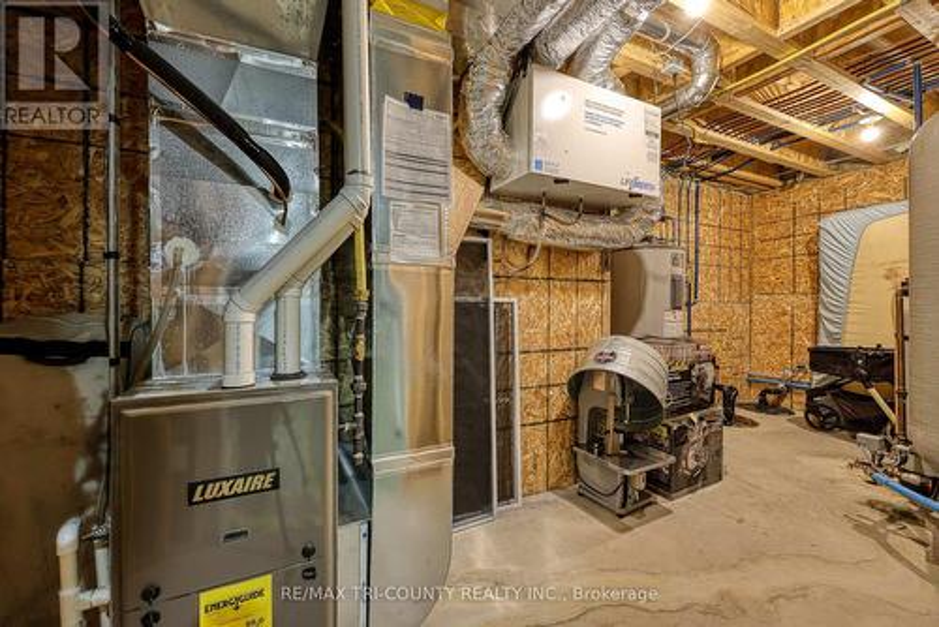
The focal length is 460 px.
The black hose at column 201, row 106 measures 4.1 cm across.
The camera sees the black hose at column 201, row 106 at a depth of 101.6 cm.
From the viewpoint of this photo, the white pvc pipe at column 288, row 331 is 107.0 cm away.
The white pvc pipe at column 288, row 331 lies at a distance from the black hose at column 201, row 106 of about 53.1 cm.
A grasp on the white pvc pipe at column 288, row 331 requires a jaw opening of about 5.7 cm.
